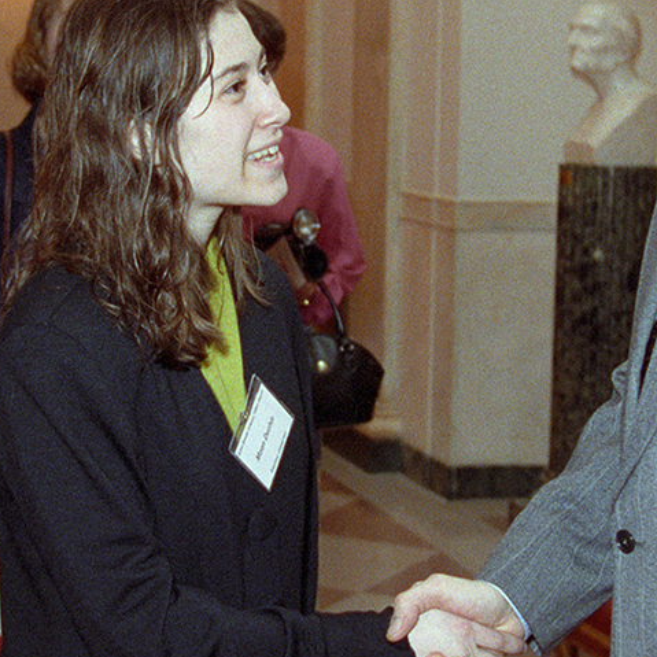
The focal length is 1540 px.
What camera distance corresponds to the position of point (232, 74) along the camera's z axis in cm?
174

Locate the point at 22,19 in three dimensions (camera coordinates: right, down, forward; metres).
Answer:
(-2.58, -2.60, 13.03)

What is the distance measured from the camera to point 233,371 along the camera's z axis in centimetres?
178

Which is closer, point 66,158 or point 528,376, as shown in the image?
point 66,158

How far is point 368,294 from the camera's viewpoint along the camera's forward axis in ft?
23.0

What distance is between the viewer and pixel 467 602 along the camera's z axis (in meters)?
1.82

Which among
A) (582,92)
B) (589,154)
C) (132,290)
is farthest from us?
(582,92)

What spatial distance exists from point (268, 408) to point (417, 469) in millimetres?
4916

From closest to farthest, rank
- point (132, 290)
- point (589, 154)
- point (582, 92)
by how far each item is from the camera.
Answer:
point (132, 290) → point (589, 154) → point (582, 92)

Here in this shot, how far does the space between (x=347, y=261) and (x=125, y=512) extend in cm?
296

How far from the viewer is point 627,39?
4.95 metres

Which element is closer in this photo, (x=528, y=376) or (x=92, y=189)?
(x=92, y=189)

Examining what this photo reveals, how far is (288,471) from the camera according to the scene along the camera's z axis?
5.90 feet

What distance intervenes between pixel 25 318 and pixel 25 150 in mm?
1620

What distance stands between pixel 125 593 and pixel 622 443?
1.70ft

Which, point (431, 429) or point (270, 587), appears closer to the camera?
point (270, 587)

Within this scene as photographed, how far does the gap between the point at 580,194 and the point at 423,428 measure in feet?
6.07

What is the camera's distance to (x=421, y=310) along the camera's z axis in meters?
6.57

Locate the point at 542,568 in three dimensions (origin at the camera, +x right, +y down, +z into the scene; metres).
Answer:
(0.26, 0.29, 1.85)

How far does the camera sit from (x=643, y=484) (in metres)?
1.45

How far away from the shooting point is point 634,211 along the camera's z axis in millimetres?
4941

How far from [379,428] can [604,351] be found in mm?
1958

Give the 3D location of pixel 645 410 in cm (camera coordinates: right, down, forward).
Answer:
(30, 8, 144)
